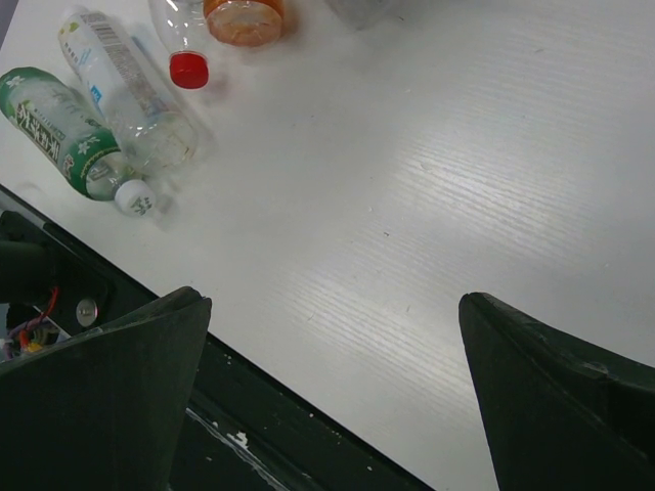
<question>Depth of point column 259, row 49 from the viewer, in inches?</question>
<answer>~15.6 inches.</answer>
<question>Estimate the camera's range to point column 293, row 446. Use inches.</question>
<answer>~13.7 inches.</answer>
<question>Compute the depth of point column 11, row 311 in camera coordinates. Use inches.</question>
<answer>~19.9 inches.</answer>
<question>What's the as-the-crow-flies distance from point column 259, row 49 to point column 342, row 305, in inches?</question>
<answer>~9.4 inches.</answer>
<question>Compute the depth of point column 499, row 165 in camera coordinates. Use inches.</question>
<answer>~11.8 inches.</answer>
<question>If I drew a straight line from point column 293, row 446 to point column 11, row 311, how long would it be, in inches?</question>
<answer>~14.8 inches.</answer>
